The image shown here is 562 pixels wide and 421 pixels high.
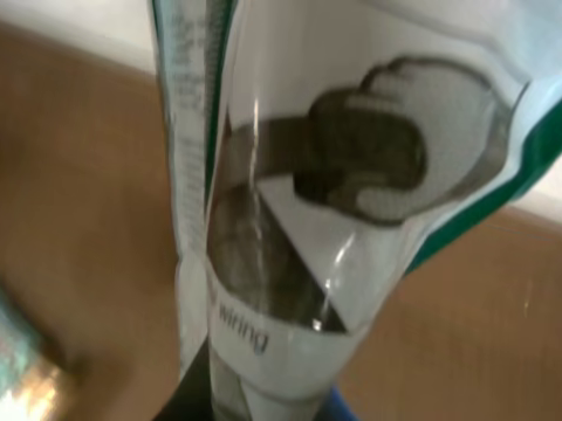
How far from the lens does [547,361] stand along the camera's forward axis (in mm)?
357

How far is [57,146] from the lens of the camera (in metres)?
0.420

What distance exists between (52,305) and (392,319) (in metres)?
0.326

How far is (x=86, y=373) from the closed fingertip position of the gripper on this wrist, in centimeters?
31.0

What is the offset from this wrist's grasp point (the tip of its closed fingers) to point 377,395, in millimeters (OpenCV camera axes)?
(91, 127, 243)

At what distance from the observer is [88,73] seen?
1.521ft

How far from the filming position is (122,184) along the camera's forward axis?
0.405m

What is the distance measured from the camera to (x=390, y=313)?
36.6cm

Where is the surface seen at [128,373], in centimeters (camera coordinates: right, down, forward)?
(-13.8, 14.7, 33.1)

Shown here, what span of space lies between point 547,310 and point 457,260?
0.089 m

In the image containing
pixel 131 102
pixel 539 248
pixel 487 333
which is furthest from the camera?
pixel 131 102

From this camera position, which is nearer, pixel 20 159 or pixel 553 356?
pixel 553 356

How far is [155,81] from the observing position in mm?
463

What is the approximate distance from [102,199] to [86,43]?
23.5 centimetres

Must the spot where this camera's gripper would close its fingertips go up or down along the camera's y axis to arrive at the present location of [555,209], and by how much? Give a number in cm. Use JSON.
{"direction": "up", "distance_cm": 3.5}

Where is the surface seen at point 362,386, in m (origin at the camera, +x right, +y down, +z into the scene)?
(0.071, 0.155, 0.340)

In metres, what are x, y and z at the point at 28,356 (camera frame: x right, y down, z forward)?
(-0.230, 0.133, 0.328)

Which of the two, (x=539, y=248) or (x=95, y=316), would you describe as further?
(x=539, y=248)

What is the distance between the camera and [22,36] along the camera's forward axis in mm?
484

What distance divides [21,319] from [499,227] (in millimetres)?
484

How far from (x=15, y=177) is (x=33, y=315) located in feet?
0.526

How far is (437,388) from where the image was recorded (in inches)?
13.49

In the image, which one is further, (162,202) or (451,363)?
(162,202)

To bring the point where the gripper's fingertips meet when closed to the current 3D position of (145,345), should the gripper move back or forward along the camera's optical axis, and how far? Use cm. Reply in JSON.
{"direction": "forward", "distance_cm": 24.7}

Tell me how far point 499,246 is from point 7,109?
578mm

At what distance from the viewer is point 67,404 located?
0.319 m

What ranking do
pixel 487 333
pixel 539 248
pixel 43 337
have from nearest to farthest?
pixel 43 337 → pixel 487 333 → pixel 539 248
